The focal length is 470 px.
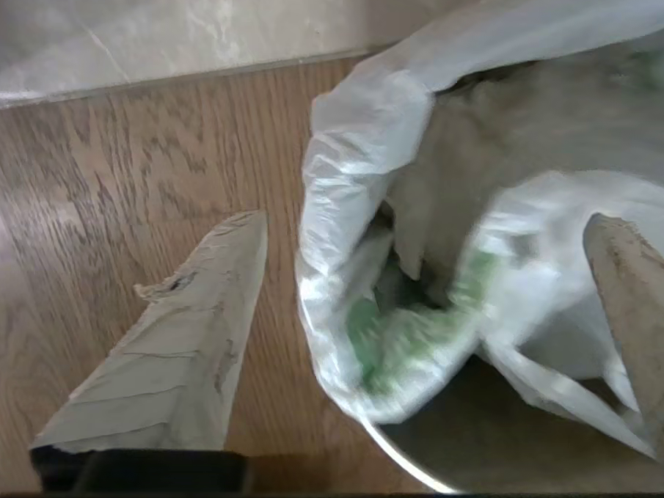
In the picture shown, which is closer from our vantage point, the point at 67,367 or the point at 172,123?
the point at 172,123

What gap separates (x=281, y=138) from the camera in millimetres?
453

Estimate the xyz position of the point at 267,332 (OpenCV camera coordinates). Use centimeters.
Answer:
(-6.7, 8.9, 51.2)

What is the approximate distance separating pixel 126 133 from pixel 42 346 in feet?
0.869

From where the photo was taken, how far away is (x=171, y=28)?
0.442 m

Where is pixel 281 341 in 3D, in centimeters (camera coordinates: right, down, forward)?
(-5.2, 9.9, 51.3)

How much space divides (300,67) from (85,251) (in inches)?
11.50

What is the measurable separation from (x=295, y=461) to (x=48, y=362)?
299 millimetres

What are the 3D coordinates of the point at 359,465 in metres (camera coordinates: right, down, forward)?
(0.033, 0.252, 0.545)

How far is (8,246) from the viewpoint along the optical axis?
530 millimetres

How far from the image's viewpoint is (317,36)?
0.421 metres

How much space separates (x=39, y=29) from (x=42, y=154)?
0.370 feet

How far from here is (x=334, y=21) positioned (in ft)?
1.363

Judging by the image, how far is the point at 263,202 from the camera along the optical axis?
473mm

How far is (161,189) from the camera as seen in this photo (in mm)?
486

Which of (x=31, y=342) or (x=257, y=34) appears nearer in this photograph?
(x=257, y=34)

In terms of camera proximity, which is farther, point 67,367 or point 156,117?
point 67,367

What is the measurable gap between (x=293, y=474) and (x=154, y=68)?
461mm

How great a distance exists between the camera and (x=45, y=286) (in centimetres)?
53.8

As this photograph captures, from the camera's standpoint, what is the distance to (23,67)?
47.4cm

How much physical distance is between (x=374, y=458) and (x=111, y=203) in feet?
1.293
